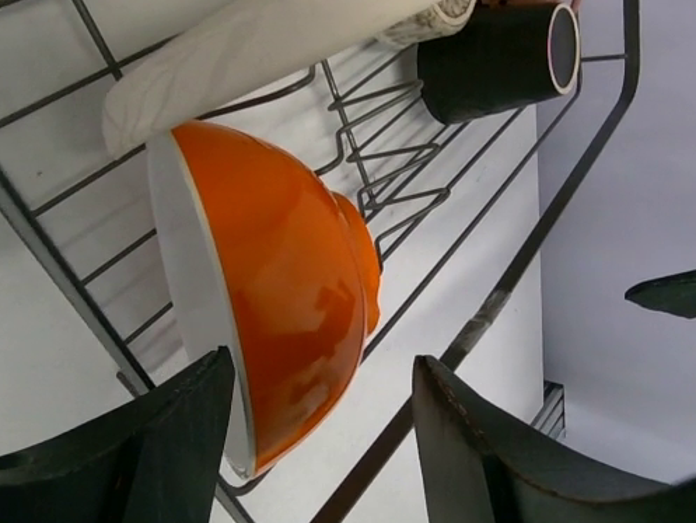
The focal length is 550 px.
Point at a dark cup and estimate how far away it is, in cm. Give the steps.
Location: (514, 56)
Endpoints: (418, 77), (577, 36)
Size in pixels = √((577 − 418)² + (77 − 36)²) = 164 px
True size ≈ 9.5 cm
Distance = focal length × true size ÷ size in pixels = 550 × 9.5 ÷ 164 = 31.9 cm
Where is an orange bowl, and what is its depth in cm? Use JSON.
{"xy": [268, 253], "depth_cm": 13.8}
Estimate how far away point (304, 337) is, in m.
0.14
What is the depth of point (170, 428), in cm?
9.8
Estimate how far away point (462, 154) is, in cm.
44.5
